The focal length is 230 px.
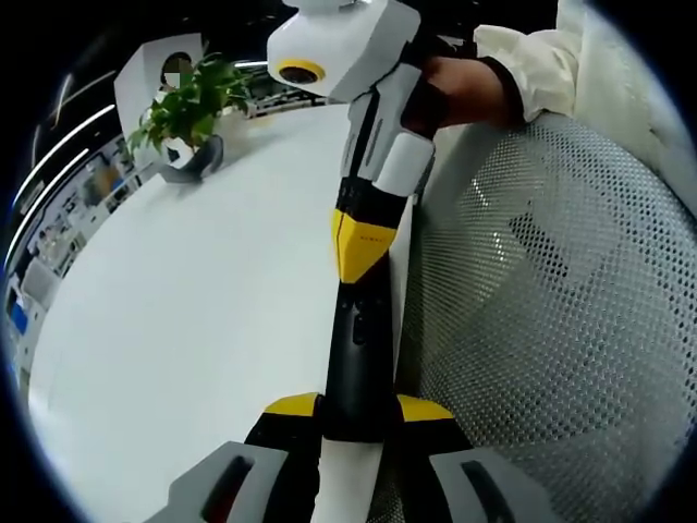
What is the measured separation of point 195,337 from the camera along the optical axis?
151 mm

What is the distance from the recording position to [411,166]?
0.310 ft

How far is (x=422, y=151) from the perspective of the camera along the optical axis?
90 mm

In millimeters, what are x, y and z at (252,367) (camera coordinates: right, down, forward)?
(-74, 59, 136)

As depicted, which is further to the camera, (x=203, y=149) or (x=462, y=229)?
(x=203, y=149)

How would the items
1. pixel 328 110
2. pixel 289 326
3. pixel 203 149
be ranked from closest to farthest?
pixel 289 326
pixel 203 149
pixel 328 110

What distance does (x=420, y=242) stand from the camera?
20.9 centimetres

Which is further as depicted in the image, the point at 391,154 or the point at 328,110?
the point at 328,110

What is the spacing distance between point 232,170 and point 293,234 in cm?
33.0

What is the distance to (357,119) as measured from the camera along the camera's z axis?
0.399 feet

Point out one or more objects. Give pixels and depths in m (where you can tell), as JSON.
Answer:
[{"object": "white table", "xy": [185, 294], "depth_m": 0.180}, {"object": "green plant", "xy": [190, 104]}, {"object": "slim black remote control", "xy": [357, 355], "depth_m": 0.115}, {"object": "dark pot", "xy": [196, 158], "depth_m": 0.403}]

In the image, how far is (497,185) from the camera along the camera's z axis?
0.14 meters

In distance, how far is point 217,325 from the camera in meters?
0.16

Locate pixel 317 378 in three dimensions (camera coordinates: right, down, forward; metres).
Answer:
(-0.027, 0.061, 0.132)

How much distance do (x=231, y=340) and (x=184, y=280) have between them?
11.1 cm

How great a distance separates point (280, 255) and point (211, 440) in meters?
0.17

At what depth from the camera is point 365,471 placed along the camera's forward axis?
0.307ft

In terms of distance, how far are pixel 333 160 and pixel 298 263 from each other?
25.2cm
